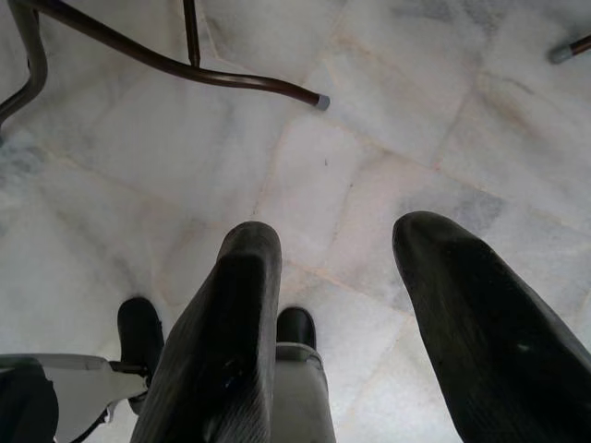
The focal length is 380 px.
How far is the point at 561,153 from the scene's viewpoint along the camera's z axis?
0.651 metres

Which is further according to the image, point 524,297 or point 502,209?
point 502,209

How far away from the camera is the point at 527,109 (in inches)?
26.04

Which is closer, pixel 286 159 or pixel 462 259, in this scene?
pixel 462 259

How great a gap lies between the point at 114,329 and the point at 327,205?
0.439m

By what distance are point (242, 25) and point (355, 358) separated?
25.17 inches

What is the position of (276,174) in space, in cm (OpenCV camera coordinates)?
(-3.5, -7.7, 67.2)

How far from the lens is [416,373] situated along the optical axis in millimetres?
626

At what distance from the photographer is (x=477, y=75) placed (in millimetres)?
672

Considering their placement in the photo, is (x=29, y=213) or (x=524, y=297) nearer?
(x=524, y=297)

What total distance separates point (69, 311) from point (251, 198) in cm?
38.6

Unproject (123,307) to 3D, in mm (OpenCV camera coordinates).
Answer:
(-305, 159, 657)

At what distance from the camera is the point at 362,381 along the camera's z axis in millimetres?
630

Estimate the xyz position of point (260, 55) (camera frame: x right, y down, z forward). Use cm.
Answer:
(-6.6, -30.2, 69.4)

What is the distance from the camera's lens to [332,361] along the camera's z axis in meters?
0.636

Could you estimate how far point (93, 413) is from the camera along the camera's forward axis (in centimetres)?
40.2

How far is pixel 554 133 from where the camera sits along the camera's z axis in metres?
0.655

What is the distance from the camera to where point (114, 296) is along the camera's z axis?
0.666 meters

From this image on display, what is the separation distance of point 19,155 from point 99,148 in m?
0.157

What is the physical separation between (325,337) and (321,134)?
1.173 ft

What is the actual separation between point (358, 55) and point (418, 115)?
156mm
